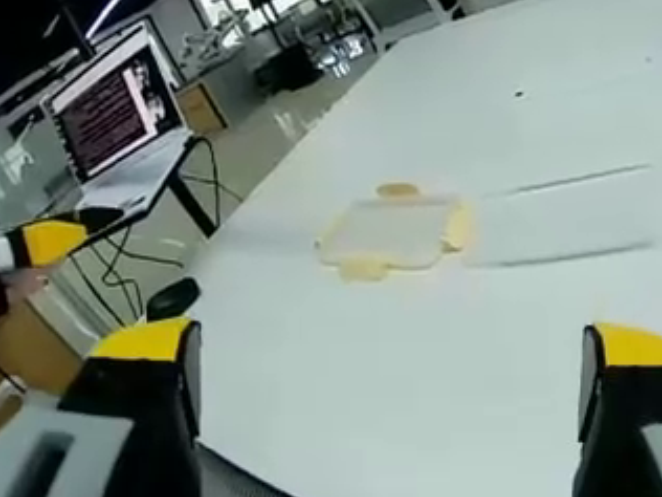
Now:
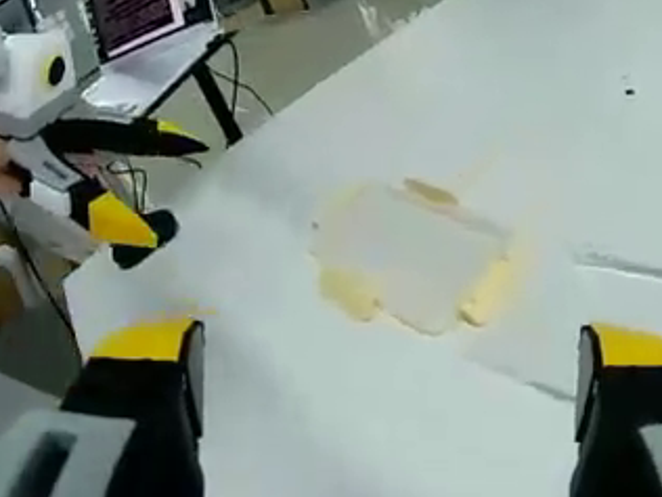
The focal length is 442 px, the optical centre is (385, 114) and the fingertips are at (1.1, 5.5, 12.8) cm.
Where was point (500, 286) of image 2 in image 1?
[463, 222]
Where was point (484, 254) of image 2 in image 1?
[447, 212]
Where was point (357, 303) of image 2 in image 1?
[371, 272]
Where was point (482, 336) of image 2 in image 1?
[463, 255]
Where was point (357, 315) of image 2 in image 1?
[373, 279]
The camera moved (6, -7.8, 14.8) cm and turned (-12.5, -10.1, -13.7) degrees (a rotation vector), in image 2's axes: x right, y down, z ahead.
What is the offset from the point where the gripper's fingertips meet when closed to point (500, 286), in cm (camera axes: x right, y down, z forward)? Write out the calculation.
Same point in image 1: (463, 222)
Lens distortion: noticeable, but triangulation still works here
Without the rotation = (463, 222) rotated by (12.5, 10.1, 13.7) degrees = (525, 151)
Shift in y = 151 - 286 = -135 px
Pixels from centre = 151 - 114 = 37 px
Depth = (focal length · move down - pixels from centre · move ahead) / shift = (442 · (-7.8) - 37 · 14.8) / (-135) = (-3447.6 - 547.6) / (-135) = -3995.2 / (-135) = 29.6 cm
Right of the camera ≈ 8.4 cm
Down from the camera ≈ 12.5 cm
Offset = (right, down, depth) - fingertips = (8.4, 12.5, 29.6) - (1.1, 5.5, 12.8) = (7.3, 7.0, 16.8) cm
Between the fingers? no
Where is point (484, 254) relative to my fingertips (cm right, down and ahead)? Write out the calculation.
Same point in image 1: (447, 212)
Lens distortion: small
Without the rotation = (447, 212) rotated by (12.5, 10.1, 13.7) degrees = (512, 138)
Shift in y = 138 - 254 = -116 px
Pixels from centre = 138 - 114 = 24 px
Depth = (focal length · move down - pixels from centre · move ahead) / shift = (442 · (-7.8) - 24 · 14.8) / (-116) = (-3447.6 - 355.2) / (-116) = -3802.8 / (-116) = 32.8 cm
Right of the camera ≈ 7.8 cm
Down from the camera ≈ 11.0 cm
Offset = (right, down, depth) - fingertips = (7.8, 11.0, 32.8) - (1.1, 5.5, 12.8) = (6.7, 5.5, 20.0) cm
Between the fingers? no
